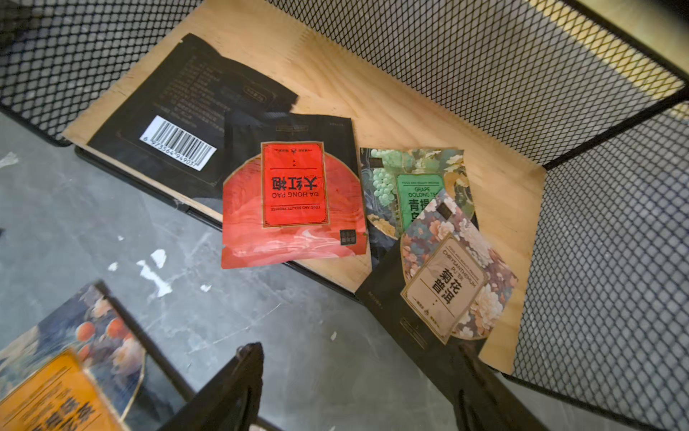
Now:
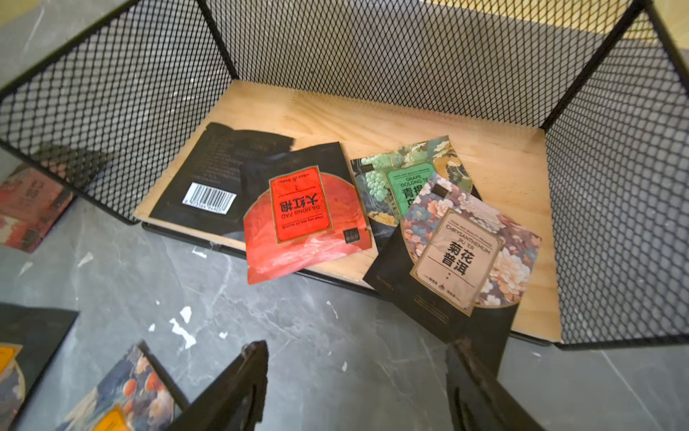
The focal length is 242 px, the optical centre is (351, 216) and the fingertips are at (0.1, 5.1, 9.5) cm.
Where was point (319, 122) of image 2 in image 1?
[330, 83]
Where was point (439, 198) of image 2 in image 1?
[443, 219]
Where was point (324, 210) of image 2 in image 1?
[322, 200]
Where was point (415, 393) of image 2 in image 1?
[393, 367]
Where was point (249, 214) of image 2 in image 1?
[231, 181]
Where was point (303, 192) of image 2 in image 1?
[302, 171]
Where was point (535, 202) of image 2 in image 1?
[521, 242]
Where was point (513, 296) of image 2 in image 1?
[484, 330]
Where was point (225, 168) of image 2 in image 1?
[204, 109]
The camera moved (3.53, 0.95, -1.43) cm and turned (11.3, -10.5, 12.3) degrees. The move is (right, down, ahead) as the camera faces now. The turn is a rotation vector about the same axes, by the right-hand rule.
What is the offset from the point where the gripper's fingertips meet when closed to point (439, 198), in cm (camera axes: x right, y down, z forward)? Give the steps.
In image 1: (443, 219)
Lens distortion: small
Without the rotation = (443, 219) rotated by (-11.3, 10.5, -12.3) degrees = (504, 243)
Disparity in x = 504 - 439 = 65 px
Pixels from centre = 504 - 351 = 153 px
Depth = (focal length * move right - pixels from centre * move ahead) / disparity = (242 * 3.53 - 153 * (-1.43)) / 65 = (854.26 - (-218.79)) / 65 = 1073.05 / 65 = 16.5 cm
Right of the camera = (x - centre x) * depth / focal length = (439 - 351) * 16.5 / 242 = 6.0 cm
Down from the camera = (y - centre y) * depth / focal length = (198 - 216) * 16.5 / 242 = -1.2 cm
Offset = (right, down, depth) - fingertips = (6.0, -1.2, 16.5) - (0.1, 5.1, 9.5) = (5.9, -6.3, 7.0) cm
Would closing now pinch that exact spot? no
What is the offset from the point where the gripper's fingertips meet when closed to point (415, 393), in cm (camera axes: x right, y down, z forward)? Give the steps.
In image 1: (393, 367)
Lens distortion: small
Without the rotation = (393, 367) rotated by (-11.3, 10.5, -12.3) degrees = (498, 436)
Disparity in x = 498 - 415 = 83 px
Pixels from centre = 498 - 351 = 147 px
Depth = (focal length * move right - pixels from centre * move ahead) / disparity = (242 * 3.53 - 147 * (-1.43)) / 83 = (854.26 - (-210.21)) / 83 = 1064.47 / 83 = 12.8 cm
Right of the camera: about 3.4 cm
Down from the camera: about 8.7 cm
Offset = (right, down, depth) - fingertips = (3.4, 8.7, 12.8) - (0.1, 5.1, 9.5) = (3.3, 3.6, 3.3) cm
Would closing now pinch that exact spot? no
